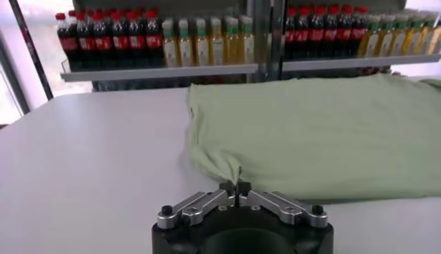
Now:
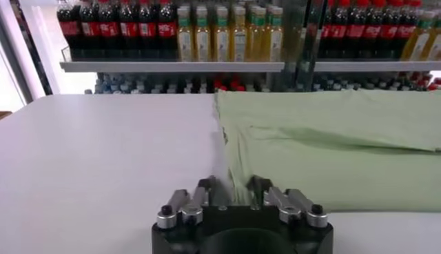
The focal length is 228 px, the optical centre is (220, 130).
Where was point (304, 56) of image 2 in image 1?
[273, 58]
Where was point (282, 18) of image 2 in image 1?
[252, 27]
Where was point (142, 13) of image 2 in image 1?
[131, 28]
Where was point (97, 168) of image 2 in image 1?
[107, 133]
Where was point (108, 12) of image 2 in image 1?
[102, 28]
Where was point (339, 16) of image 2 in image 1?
[301, 22]
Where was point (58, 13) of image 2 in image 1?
[58, 31]
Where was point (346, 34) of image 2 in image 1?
[308, 37]
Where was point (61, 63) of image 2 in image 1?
[61, 75]
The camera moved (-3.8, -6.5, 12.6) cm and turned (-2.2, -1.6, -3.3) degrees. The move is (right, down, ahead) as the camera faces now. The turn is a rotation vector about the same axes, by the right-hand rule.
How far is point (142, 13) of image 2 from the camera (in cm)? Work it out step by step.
In image 1: (131, 28)
Lens distortion: small
Without the rotation = (131, 28) rotated by (2.2, 1.6, 3.3) degrees = (143, 14)
Disparity in x = 143 - 142 = 1 px, too small to triangulate
Estimated depth: about 82.9 cm
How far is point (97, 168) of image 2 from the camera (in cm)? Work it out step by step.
In image 1: (107, 133)
Lens distortion: small
Without the rotation = (107, 133) rotated by (2.2, 1.6, 3.3) degrees = (115, 118)
Disparity in y = 118 - 168 = -50 px
Pixels from centre = 118 - 130 = -12 px
Depth = (focal length * move down - pixels from centre * move ahead) / disparity = (228 * (-6.5) - (-12) * 12.6) / (-50) = (-1482 - (-151.2)) / (-50) = -1330.8 / (-50) = 26.6 cm
